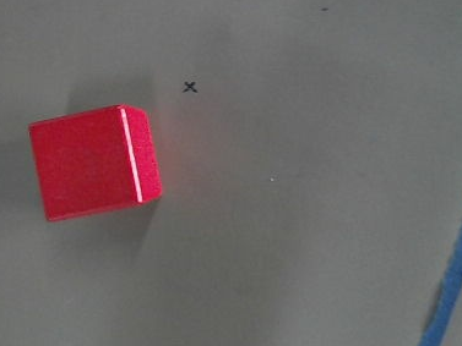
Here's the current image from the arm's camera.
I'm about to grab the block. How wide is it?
The width across the block works out to 6.2 cm.
